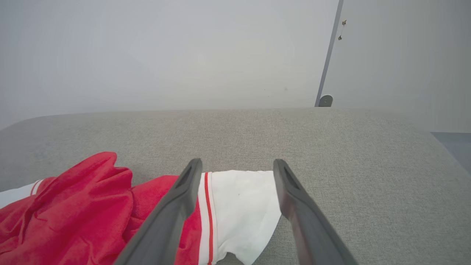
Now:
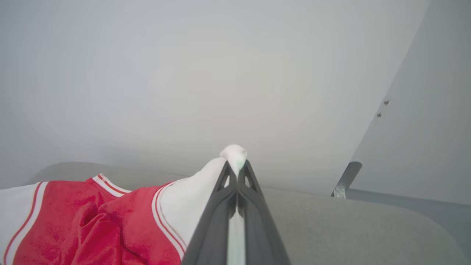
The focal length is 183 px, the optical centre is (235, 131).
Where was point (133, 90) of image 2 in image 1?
[117, 28]
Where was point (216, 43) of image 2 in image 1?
out of view
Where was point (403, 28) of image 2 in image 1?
out of view
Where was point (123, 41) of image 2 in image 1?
out of view
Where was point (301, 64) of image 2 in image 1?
out of view
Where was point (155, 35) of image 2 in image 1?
out of view
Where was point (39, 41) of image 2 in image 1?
out of view
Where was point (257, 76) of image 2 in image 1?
out of view
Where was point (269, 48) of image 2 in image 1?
out of view
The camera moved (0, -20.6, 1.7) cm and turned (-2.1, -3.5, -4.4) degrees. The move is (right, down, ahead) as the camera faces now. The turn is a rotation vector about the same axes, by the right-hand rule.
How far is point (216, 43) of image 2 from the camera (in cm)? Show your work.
Same point in image 1: out of view, so can't triangulate
Depth ≈ 35.7 cm
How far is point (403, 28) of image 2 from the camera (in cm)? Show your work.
Same point in image 1: out of view, so can't triangulate
Depth ≈ 29.7 cm
